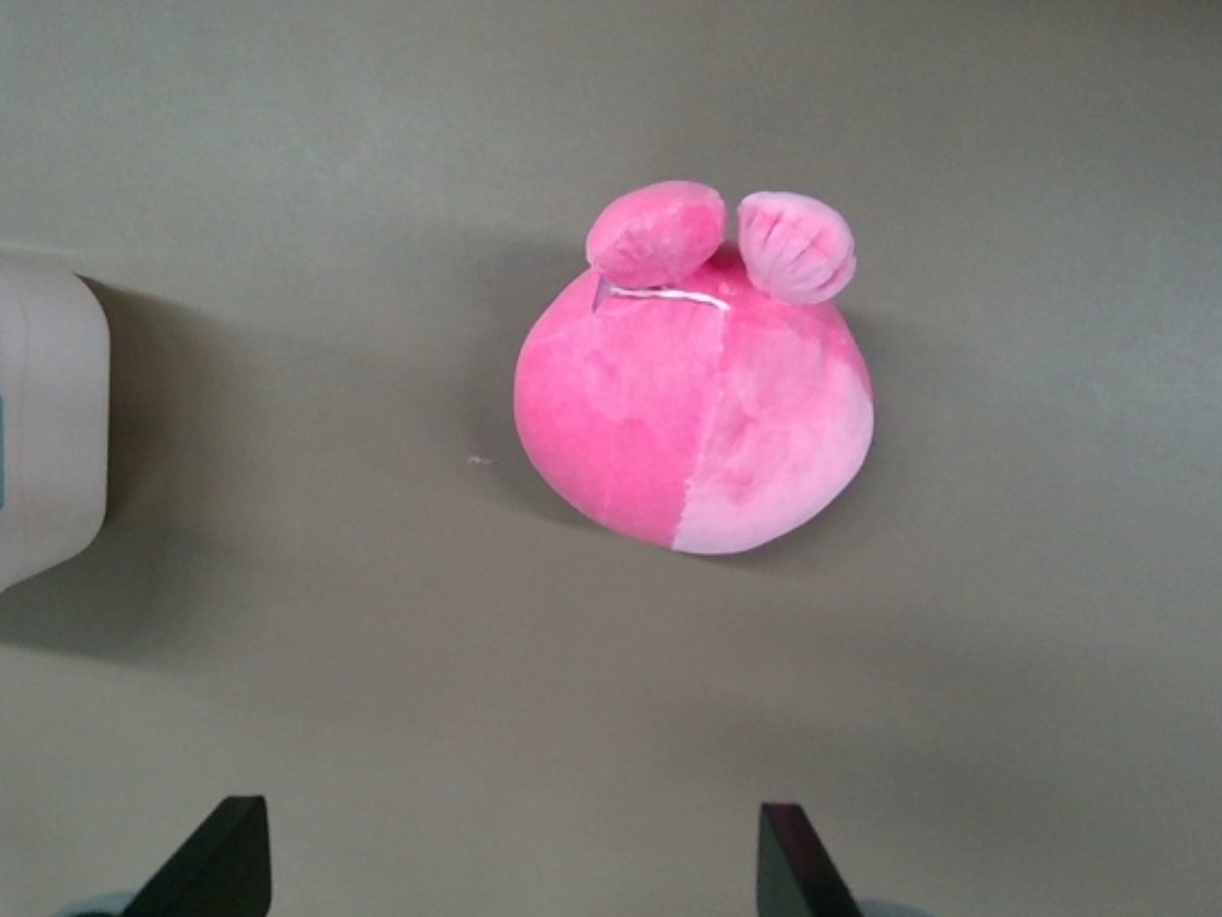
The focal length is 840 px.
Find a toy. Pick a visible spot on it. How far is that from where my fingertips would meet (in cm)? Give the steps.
Where the fingertips would meet: at (522, 823), depth: about 16.4 cm
Toy: at (693, 397), depth: about 38.1 cm
Ahead = object depth - fingertip depth = 38.1 - 16.4 = 21.7 cm
Right of the fingertips: about 6.4 cm
Down from the fingertips: about -11.6 cm
Distance = sqrt(ahead^2 + right^2 + down^2) = sqrt(21.7^2 + 6.4^2 + (-11.6)^2) = 25.4 cm
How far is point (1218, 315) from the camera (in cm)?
47.7
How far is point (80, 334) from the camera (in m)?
0.491
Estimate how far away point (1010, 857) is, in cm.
55.1
